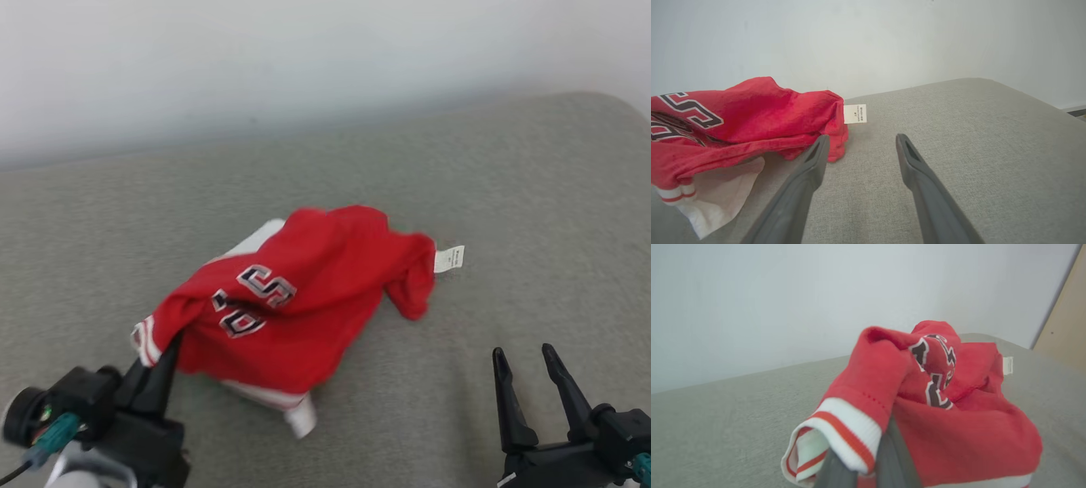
the spot at pixel (744, 379) depth value ... 330 mm.
d(the spot at pixel (1018, 338), the spot at pixel (763, 257)) ... 1203 mm.
the spot at pixel (706, 472) z distance from camera ... 175 mm.
distance the spot at pixel (706, 472) to the spot at pixel (744, 379) ... 183 mm.
dist the spot at pixel (992, 268) to the spot at pixel (761, 324) ... 814 mm.
the spot at pixel (763, 257) vs the spot at pixel (1018, 338) farther ... The spot at pixel (1018, 338).
